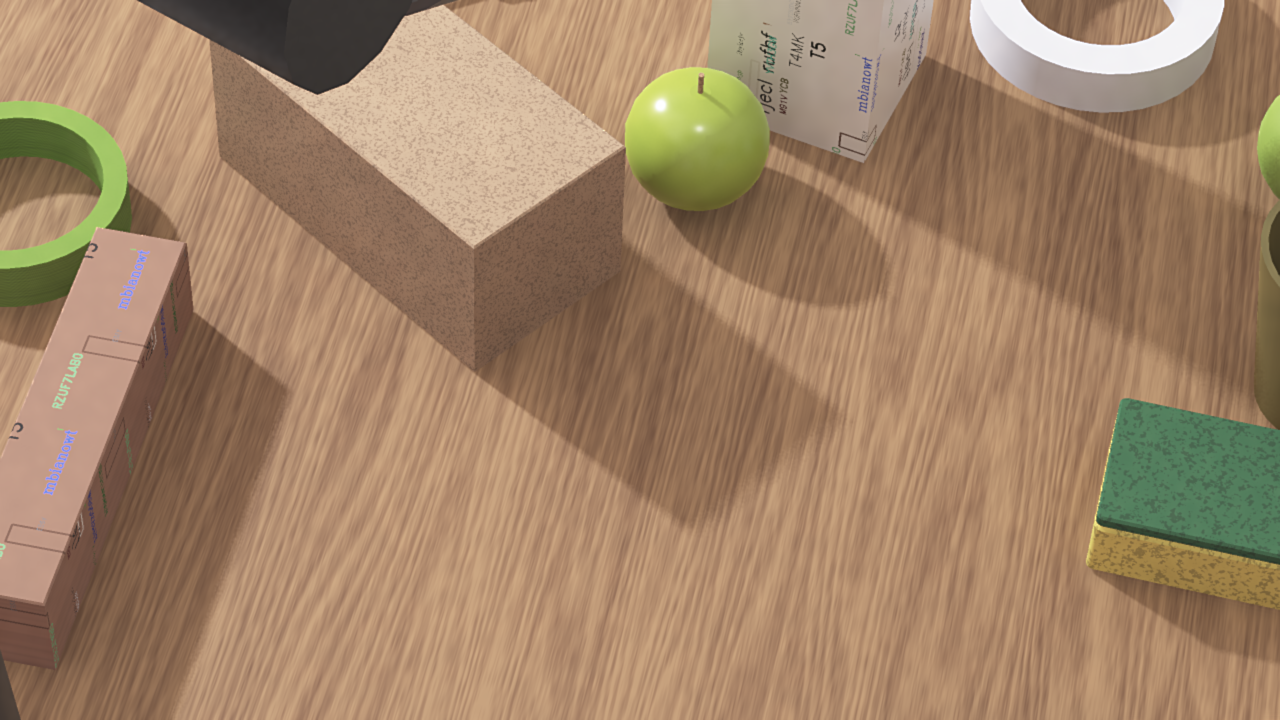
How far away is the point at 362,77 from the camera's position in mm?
1381

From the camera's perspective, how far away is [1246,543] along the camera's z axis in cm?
129.6

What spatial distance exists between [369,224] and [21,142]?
0.17m

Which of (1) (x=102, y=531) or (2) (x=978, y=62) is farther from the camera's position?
(2) (x=978, y=62)

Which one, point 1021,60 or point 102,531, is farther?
point 1021,60

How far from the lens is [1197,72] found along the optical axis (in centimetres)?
150.1

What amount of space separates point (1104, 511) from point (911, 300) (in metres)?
0.15

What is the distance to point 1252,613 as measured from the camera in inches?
51.87

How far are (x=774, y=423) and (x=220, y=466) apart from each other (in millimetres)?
224

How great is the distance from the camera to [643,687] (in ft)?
4.22

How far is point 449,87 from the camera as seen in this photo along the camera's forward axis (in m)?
1.38

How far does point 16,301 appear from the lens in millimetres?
1394

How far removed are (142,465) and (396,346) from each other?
4.63 inches

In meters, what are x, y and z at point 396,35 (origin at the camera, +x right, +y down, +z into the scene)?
(-0.101, -0.134, 1.398)

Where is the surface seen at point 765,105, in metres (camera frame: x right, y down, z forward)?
(0.054, -0.110, 1.466)

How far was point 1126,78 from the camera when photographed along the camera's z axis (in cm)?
147.6

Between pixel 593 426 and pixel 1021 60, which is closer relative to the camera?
pixel 593 426
